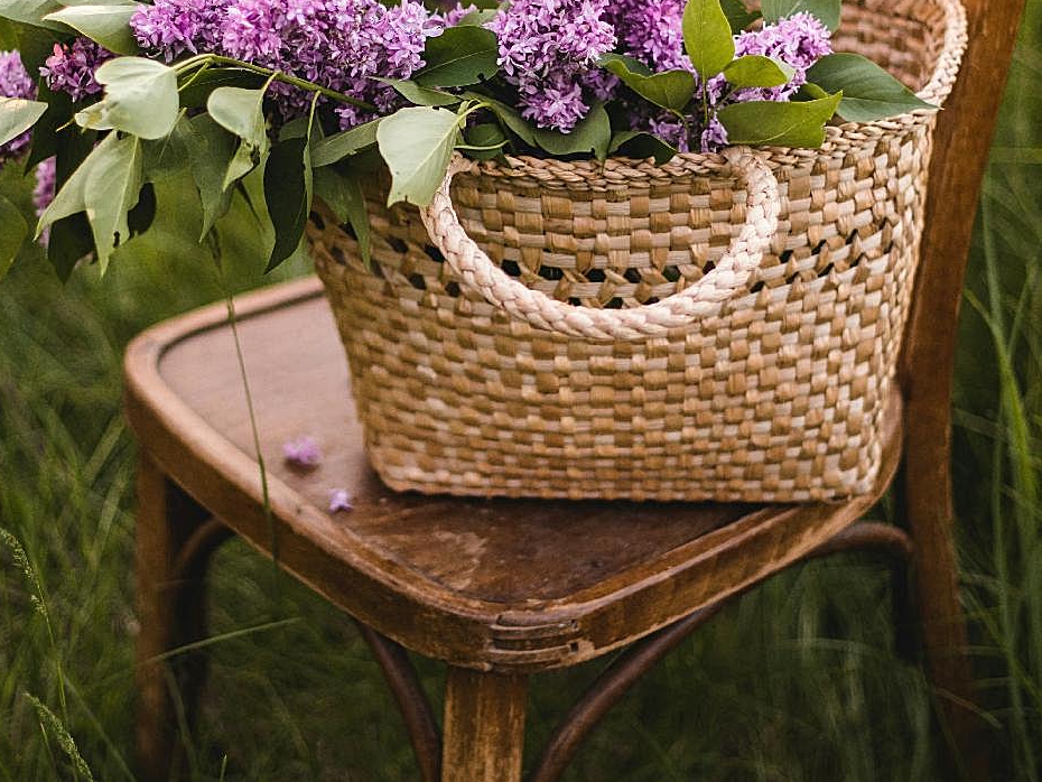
Question: Report the depth value at the chair seat. Reply in plain English.
Answer: Depth: 1062 mm.

Question: depth from camera for the bouquet of lilacs
Reply in plain English.
Answer: It's about 926 mm away.

